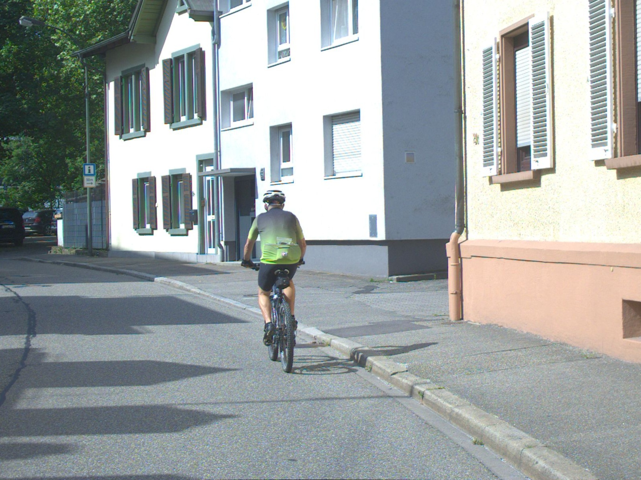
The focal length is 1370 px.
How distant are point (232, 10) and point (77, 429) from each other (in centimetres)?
2682

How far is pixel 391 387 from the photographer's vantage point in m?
12.3

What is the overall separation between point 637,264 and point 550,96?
282 centimetres

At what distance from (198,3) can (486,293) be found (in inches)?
838

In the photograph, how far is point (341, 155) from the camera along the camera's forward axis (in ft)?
99.2

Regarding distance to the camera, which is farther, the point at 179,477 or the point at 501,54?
the point at 501,54

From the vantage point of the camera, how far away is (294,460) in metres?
8.63

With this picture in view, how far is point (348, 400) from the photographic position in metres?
11.3

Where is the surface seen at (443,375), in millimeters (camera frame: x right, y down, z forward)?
(1091, 1191, 12208)

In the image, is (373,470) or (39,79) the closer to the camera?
(373,470)

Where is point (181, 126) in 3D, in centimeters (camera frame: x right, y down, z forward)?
(-401, -324, 3945)

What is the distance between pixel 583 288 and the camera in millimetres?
12697

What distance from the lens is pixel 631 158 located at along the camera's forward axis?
11.7 meters

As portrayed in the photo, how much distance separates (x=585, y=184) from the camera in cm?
1290

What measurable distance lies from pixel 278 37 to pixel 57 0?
24119 mm

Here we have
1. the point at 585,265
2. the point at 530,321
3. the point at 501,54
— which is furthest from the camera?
the point at 501,54

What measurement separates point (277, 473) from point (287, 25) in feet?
83.9

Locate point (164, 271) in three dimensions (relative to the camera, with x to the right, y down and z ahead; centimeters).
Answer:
(-381, 76, 3346)

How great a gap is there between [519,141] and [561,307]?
244cm

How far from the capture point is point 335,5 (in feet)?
99.2

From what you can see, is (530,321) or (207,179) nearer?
(530,321)

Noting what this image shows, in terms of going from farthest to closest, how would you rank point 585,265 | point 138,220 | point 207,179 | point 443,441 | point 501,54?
point 138,220 > point 207,179 > point 501,54 > point 585,265 > point 443,441

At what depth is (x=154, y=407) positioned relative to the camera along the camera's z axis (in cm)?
1090
